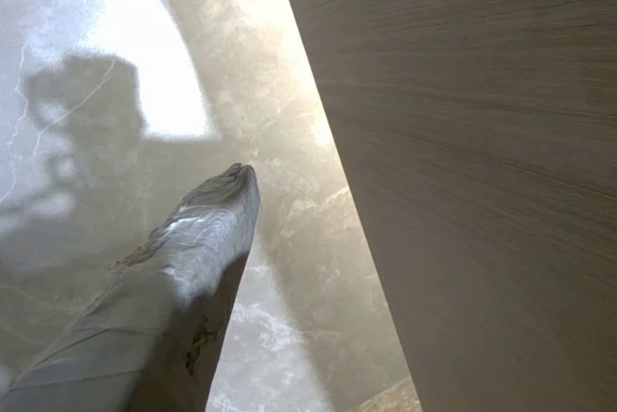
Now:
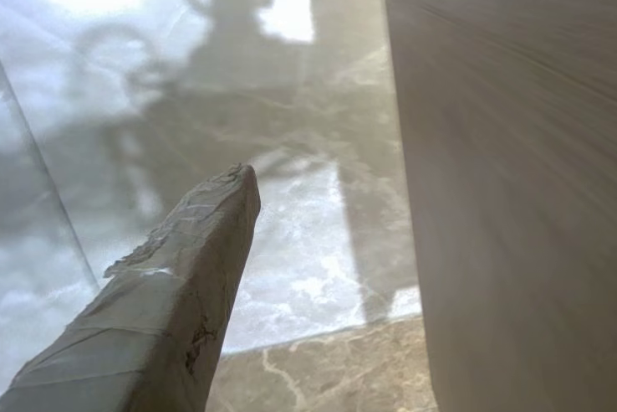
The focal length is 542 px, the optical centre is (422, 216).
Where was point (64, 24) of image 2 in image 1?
out of view
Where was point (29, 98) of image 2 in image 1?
out of view
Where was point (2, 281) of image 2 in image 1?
out of view
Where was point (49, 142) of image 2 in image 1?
out of view
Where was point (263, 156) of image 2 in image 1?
hidden
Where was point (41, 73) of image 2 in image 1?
out of view
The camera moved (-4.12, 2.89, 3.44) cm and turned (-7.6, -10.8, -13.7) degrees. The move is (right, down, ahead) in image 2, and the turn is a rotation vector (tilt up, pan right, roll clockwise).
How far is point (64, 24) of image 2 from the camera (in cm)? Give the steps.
In image 1: out of view, so can't triangulate
Depth ≈ 39.3 cm
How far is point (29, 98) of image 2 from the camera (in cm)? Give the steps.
In image 1: out of view, so can't triangulate
Depth ≈ 41.0 cm
